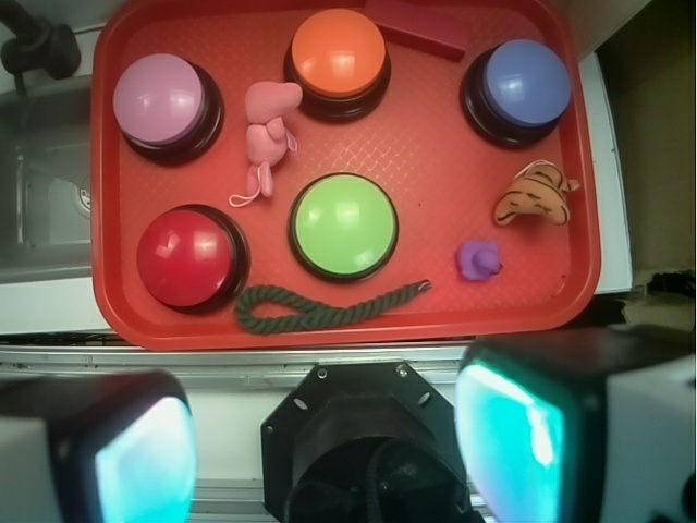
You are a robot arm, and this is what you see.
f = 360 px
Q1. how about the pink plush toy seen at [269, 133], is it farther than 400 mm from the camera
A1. No.

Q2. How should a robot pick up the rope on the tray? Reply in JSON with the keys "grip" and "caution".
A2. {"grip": "Pinch it firmly across its thickness and lift slowly.", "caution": "It is flexible, so the loose parts may droop or drag against nearby objects."}

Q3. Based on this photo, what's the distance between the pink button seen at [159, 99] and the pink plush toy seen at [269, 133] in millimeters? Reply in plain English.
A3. Approximately 89 mm.

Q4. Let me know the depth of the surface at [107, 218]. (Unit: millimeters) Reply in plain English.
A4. About 283 mm.

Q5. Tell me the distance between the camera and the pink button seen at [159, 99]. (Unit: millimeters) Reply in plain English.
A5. The camera is 262 mm from the pink button seen at [159, 99].

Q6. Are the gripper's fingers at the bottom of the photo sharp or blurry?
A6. Blurry

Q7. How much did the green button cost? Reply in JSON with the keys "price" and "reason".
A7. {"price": null, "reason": "I can't tell what it cost from a photo."}

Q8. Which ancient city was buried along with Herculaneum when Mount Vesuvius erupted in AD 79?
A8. Pompeii was buried in that eruption.

